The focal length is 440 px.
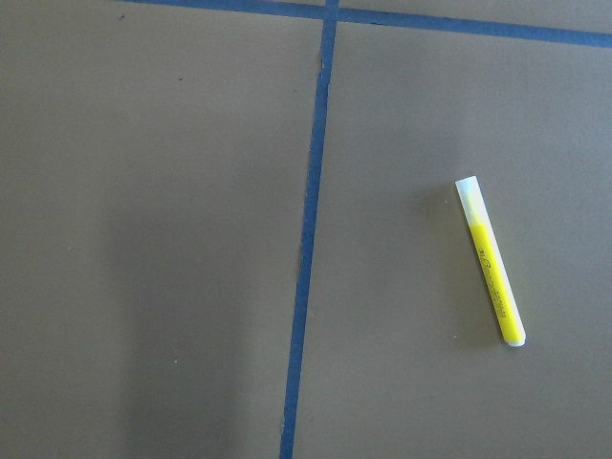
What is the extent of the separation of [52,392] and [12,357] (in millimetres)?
41

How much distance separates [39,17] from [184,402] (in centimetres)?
31.6

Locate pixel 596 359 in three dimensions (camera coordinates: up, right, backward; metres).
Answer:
(-0.101, 0.222, -0.339)

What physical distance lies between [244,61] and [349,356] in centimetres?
24.0

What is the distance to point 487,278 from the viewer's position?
33.2 centimetres

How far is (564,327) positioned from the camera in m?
0.339

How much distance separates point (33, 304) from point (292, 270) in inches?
7.97

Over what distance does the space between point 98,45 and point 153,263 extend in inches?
6.78

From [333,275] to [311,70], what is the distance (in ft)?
0.518

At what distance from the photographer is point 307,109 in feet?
1.106

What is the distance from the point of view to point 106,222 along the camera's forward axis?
341mm

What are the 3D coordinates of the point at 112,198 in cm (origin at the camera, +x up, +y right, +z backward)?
(2.3, -15.0, -34.0)

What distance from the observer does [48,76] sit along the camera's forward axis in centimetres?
33.8

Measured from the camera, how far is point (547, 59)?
0.334 meters

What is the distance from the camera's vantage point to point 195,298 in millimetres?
341

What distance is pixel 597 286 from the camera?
33.8 centimetres

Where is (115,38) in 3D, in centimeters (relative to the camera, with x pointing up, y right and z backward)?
(14.5, -14.7, -33.7)

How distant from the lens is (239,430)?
0.344 m
